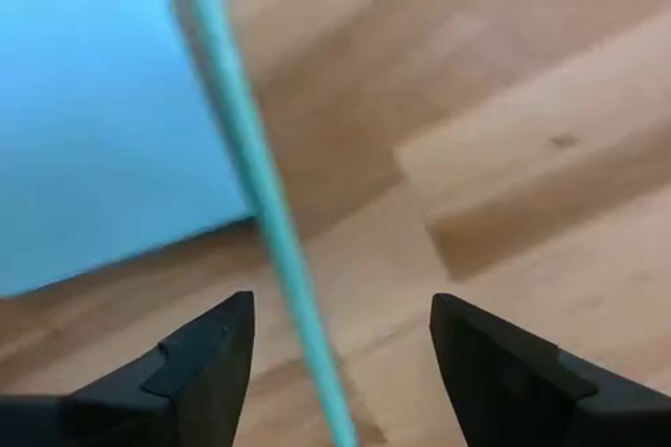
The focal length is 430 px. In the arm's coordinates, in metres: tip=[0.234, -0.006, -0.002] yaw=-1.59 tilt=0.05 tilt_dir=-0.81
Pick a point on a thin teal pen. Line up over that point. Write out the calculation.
Thin teal pen: at (270, 224)
Going straight down, the gripper lands at: (343, 284)
Error right in the picture ≈ -0.021 m
Error up in the picture ≈ 0.020 m
Picture right, in the arm's axes = (cos(yaw), sin(yaw)) = (cos(-1.59), sin(-1.59)) = (-0.019, -1.000)
Picture up, in the arm's axes = (-sin(yaw), cos(yaw)) = (1.000, -0.019)
Move = error right × picture right + error up × picture up = -0.021 × (-0.019, -1.000) + 0.020 × (1.000, -0.019) = (0.020, 0.021) m
Goal = tip + move = (0.234, -0.006) + (0.020, 0.021) = (0.254, 0.015) m
Distance to move = √(0.020² + 0.021²) = 0.029 m
Lined up before the move (within 0.02 m)? 0.029 ≥ 0.02, so no
